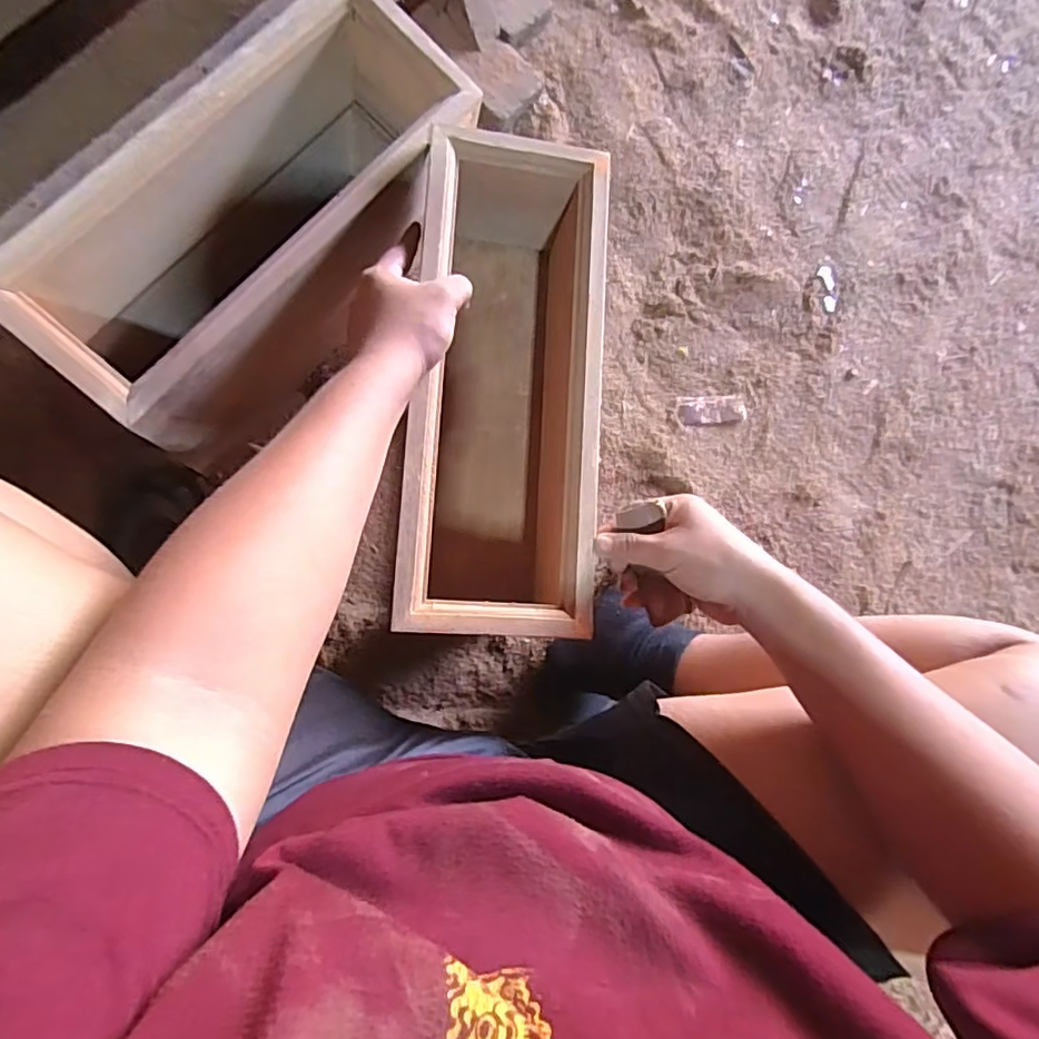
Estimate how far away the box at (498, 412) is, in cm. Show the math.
Edges: (521, 138), (489, 635)
Real size ≈ 42.2 cm
Size in pixels = √((521 − 489)² + (635 − 138)²) = 498 px
Focal length ≈ 620 px
Depth = focal length × real size / size in pixels = 620 × 42.2 / 498 = 52.5 cm
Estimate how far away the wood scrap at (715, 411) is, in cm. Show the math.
Edges: (675, 412), (746, 410)
Real size ≈ 9.4 cm
Size in pixels = √((746 − 675)² + (412 − 410)²) = 71 px
Depth = focal length × real size / size in pixels = 620 × 9.4 / 71 = 82.1 cm
